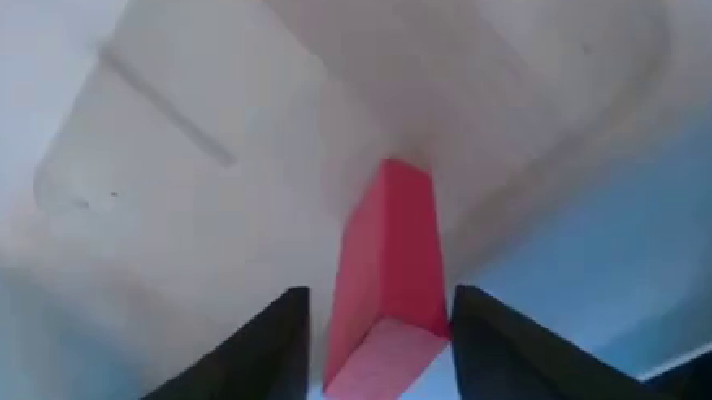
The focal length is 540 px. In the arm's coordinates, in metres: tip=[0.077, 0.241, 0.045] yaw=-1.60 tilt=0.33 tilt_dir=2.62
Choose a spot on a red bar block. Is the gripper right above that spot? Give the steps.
Red bar block: pixel (390, 334)
Going straight down, the gripper lands at: (384, 296)
Offset right in the picture: about 0.002 m
Offset up in the picture: about 0.000 m
Picture right, in the arm's axes = (cos(yaw), sin(yaw)) = (cos(-1.60), sin(-1.60)) = (-0.029, -1.000)
Picture up, in the arm's axes = (-sin(yaw), cos(yaw)) = (1.000, -0.029)
Move = offset right * picture right + offset up * picture up = 0.002 * (-0.029, -1.000) + 0.000 * (1.000, -0.029) = (0.000, -0.002) m
New position = tip + move = (0.077, 0.241) + (0.000, -0.002) = (0.077, 0.239) m
Length of the move = sqrt(0.000^2 + (-0.002)^2) = 0.002 m
Lined up (within 0.02 m)? 0.002 < 0.02, so yes
